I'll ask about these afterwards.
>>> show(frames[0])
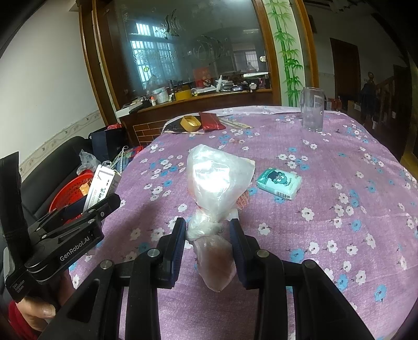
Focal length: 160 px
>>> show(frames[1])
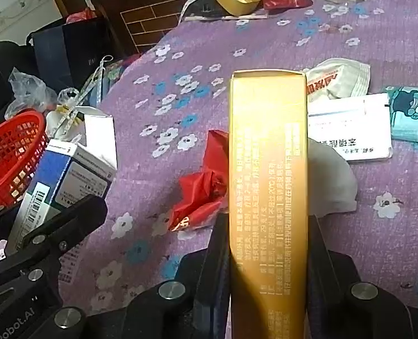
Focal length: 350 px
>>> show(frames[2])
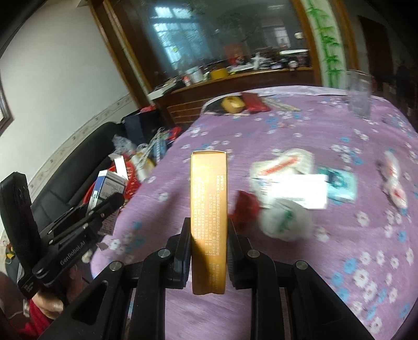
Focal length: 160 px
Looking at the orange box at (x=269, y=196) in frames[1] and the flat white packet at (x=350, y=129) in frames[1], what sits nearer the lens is the orange box.
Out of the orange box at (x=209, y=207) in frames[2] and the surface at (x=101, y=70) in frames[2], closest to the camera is the orange box at (x=209, y=207) in frames[2].
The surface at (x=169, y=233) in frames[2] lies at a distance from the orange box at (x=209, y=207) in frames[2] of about 19.0 centimetres.
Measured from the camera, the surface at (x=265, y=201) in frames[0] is 26.0 centimetres away.
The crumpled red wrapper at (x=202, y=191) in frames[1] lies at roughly 24.9 centimetres from the camera.
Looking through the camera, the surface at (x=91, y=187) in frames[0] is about 18.1 centimetres away.
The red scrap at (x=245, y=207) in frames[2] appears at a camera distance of 20.1 centimetres.
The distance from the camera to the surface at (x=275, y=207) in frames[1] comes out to 9.9 centimetres.
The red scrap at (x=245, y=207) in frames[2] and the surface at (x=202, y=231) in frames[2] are 11.6 centimetres apart.
